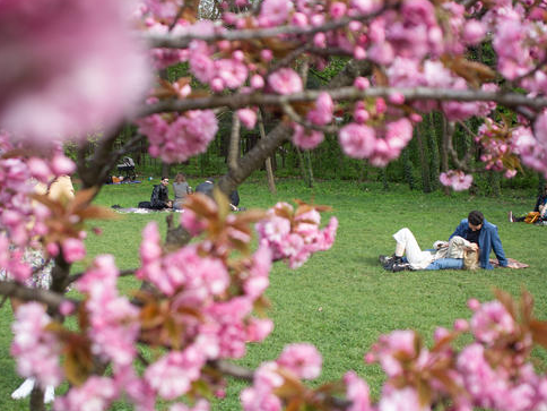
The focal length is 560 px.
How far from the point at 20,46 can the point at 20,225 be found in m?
1.40

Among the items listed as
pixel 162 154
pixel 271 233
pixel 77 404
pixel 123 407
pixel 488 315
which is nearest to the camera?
pixel 77 404

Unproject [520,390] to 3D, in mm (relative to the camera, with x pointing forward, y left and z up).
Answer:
(1465, -624, -463)

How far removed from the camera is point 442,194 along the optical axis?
21033 mm

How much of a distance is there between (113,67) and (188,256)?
33.3 inches

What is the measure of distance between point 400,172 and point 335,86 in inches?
918

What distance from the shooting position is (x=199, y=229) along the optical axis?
1410 millimetres

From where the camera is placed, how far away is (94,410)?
49.9 inches

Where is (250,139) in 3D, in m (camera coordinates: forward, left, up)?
(31.27, 1.31, 3.71)

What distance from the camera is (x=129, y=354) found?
1.16 metres

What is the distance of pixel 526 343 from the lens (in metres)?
1.45

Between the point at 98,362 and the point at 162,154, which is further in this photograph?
the point at 162,154

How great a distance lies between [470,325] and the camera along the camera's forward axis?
151 centimetres

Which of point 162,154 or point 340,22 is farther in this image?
point 162,154

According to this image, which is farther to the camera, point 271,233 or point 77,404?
point 271,233

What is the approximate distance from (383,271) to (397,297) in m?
1.56

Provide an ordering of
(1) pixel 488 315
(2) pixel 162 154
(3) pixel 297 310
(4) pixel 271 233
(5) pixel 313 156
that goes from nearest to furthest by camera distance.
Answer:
(1) pixel 488 315, (2) pixel 162 154, (4) pixel 271 233, (3) pixel 297 310, (5) pixel 313 156

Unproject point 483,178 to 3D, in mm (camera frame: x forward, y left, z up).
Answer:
(22581, -8377, 1112)

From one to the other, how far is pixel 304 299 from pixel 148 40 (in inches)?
266

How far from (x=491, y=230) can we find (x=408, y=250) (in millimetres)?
1420

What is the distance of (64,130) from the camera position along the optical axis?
1.42ft

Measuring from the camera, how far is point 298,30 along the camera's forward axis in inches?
52.3

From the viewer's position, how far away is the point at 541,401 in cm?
152
